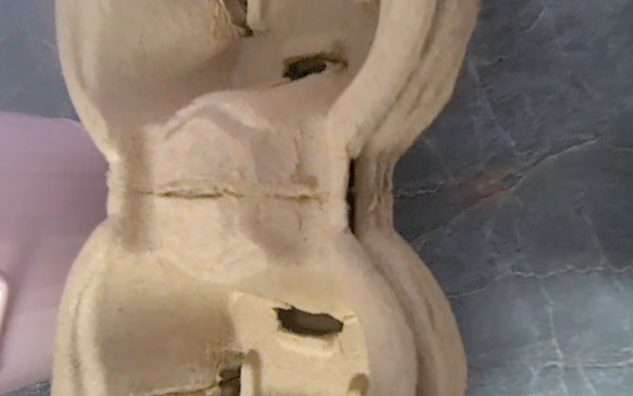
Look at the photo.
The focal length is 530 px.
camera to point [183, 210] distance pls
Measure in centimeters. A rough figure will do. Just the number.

12

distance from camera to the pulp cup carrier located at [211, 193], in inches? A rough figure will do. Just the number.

5

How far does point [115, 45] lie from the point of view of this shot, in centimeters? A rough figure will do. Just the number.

14

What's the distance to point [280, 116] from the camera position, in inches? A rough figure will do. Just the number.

4

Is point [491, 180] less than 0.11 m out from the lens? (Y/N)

N

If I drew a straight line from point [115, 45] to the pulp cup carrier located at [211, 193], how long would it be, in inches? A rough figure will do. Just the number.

2

